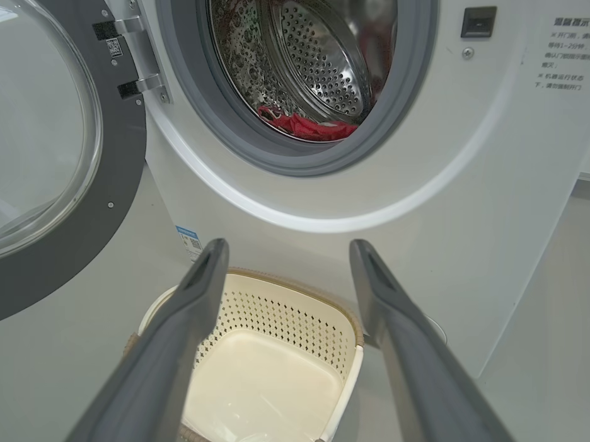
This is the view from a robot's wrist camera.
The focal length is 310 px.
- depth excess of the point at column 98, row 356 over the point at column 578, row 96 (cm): 32.1
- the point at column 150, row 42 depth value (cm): 37.8
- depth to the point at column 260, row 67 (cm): 63.5
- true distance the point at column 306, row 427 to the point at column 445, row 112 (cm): 41.5
